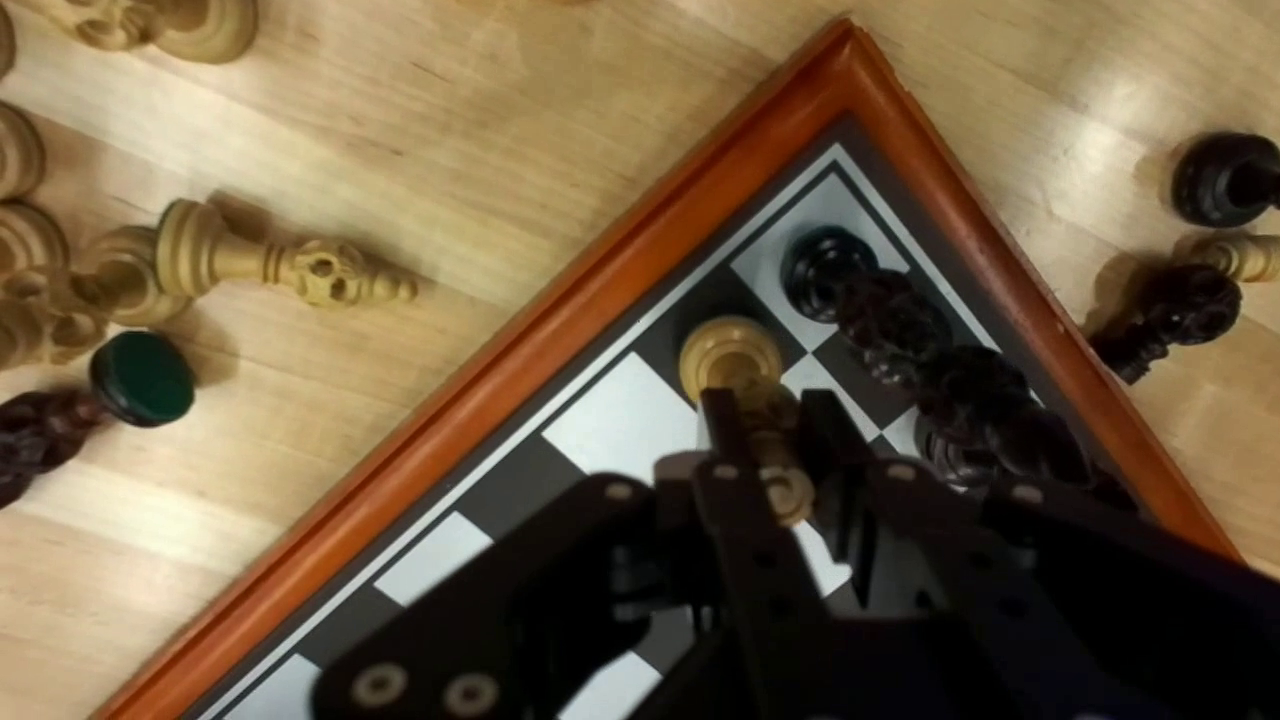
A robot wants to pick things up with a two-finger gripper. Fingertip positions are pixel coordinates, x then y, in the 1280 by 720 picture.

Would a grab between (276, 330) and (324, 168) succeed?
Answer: Yes

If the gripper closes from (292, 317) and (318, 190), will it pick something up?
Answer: Yes

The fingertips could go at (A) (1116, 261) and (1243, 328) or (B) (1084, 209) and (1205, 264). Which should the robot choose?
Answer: A

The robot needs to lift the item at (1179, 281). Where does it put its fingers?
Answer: [[1112, 286], [1225, 352]]

